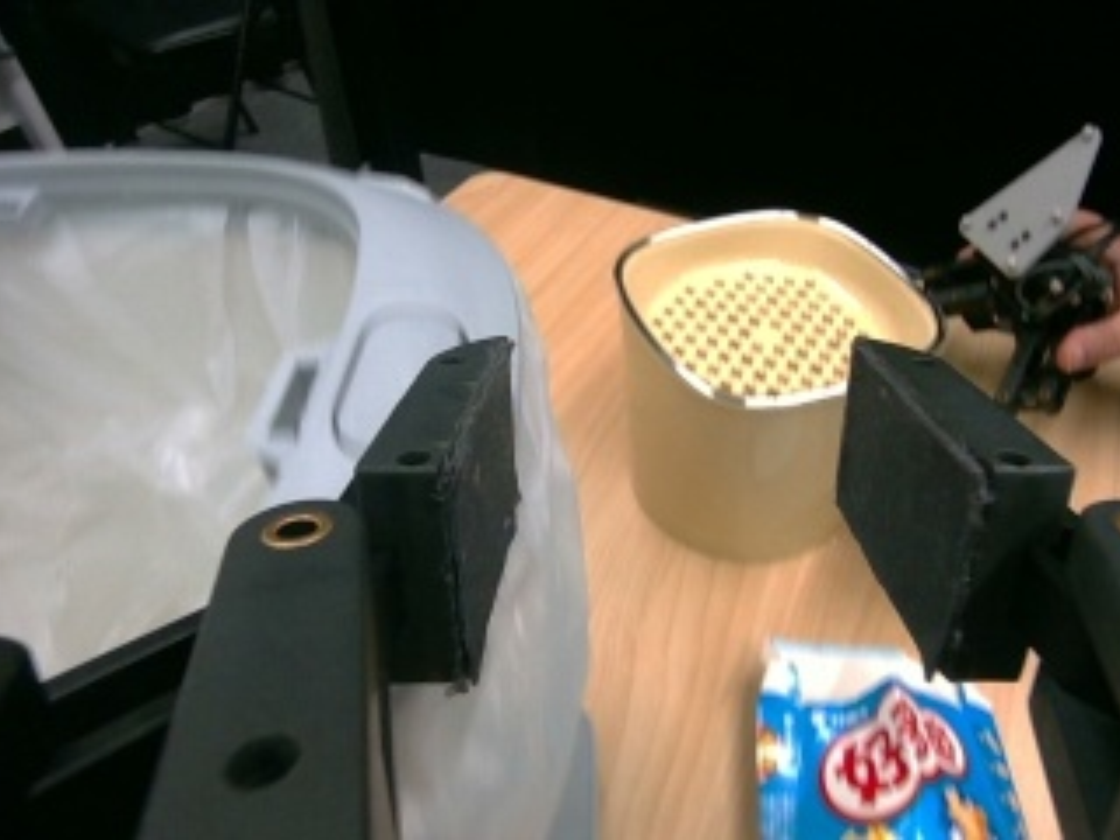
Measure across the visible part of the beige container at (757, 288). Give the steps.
Actual size: about 18.6 cm
Edges: (771, 210), (799, 548)
Apparent size = sqrt((799 - 771)^2 + (548 - 210)^2) = 339 px
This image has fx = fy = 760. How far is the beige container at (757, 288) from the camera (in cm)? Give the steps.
Depth = focal length * actual size / apparent size = 760 * 18.6 / 339 = 41.7 cm
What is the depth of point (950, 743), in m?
0.306
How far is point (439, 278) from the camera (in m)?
0.170
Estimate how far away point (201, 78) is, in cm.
212.0
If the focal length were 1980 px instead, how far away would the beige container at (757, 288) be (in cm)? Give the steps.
Depth = focal length * actual size / apparent size = 1980 * 18.6 / 339 = 108.6 cm
